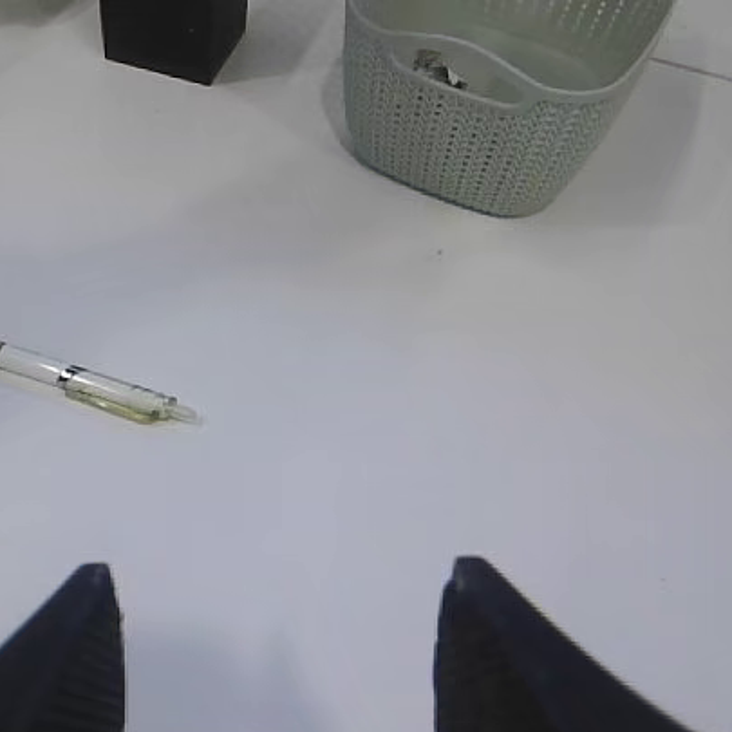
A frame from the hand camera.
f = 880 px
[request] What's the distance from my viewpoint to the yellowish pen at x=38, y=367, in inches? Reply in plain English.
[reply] Approximately 15.9 inches.
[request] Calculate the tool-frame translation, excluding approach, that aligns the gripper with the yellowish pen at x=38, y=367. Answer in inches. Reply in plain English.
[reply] It's 4.1 inches left and 3.2 inches down.
